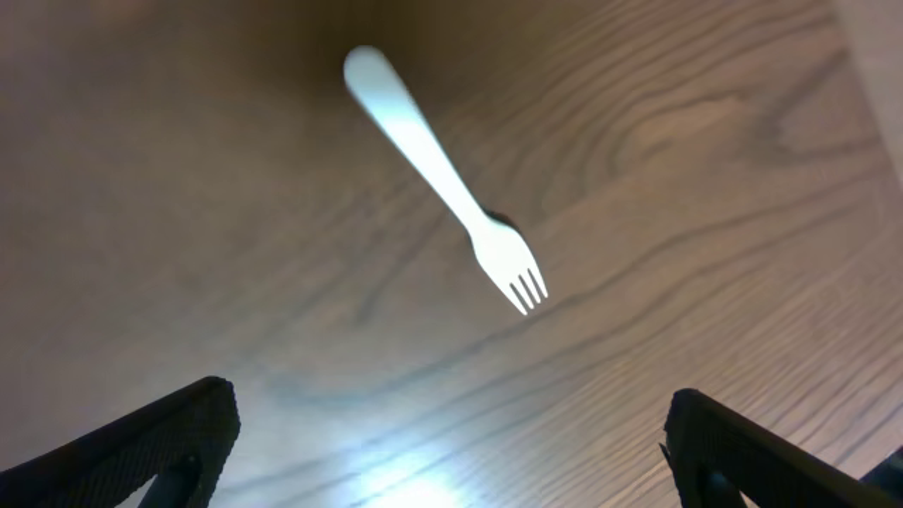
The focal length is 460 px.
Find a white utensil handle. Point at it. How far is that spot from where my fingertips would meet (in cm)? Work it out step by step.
Where the fingertips would meet: pixel (446, 420), depth ≈ 9.5 cm
White utensil handle: pixel (374, 83), depth ≈ 23.1 cm
Ahead = object depth - fingertip depth = 23.1 - 9.5 = 13.6 cm
Right of the fingertips ≈ -3.7 cm
Down from the fingertips ≈ -12.0 cm
Straight-line distance = sqrt(ahead^2 + right^2 + down^2) = sqrt(13.6^2 + (-3.7)^2 + (-12.0)^2) = 18.5 cm
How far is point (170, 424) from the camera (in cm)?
7.7
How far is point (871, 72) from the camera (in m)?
0.294
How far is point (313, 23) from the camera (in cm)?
22.5
